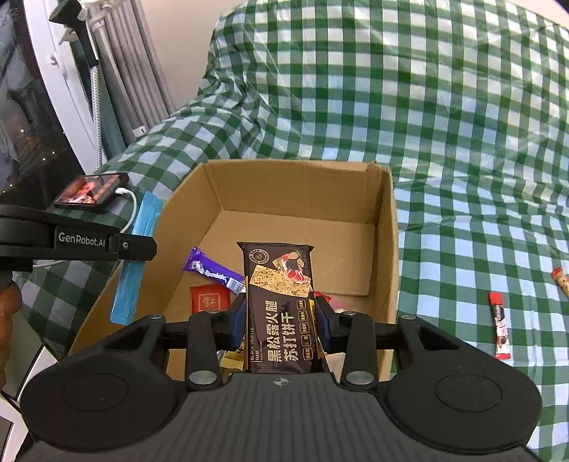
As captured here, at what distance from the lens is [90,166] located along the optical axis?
86.1cm

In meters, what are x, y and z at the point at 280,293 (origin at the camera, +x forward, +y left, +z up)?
(0.138, 0.001, -0.029)

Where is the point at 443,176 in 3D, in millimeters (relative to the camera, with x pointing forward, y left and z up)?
(456, -325, 124)

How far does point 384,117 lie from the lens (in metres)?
0.50

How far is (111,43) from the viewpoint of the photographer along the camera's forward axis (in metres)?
0.55

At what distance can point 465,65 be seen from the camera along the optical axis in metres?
0.36

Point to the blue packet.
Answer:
[129,287]

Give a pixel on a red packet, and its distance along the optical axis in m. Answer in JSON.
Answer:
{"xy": [210, 302], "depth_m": 0.318}

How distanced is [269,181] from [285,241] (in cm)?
9.3

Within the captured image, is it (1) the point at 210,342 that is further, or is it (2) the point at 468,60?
(2) the point at 468,60

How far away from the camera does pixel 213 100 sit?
0.54m

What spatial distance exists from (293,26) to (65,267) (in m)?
0.63

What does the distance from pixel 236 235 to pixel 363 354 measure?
1.167 feet

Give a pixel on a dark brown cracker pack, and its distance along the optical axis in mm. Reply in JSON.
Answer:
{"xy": [277, 281], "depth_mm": 144}

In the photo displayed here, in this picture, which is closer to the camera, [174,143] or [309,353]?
[309,353]

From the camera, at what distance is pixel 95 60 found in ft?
1.54

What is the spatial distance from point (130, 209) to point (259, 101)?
39.1 centimetres

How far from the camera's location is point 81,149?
0.81m

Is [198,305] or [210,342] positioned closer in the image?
[210,342]

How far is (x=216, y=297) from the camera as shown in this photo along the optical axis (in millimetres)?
323
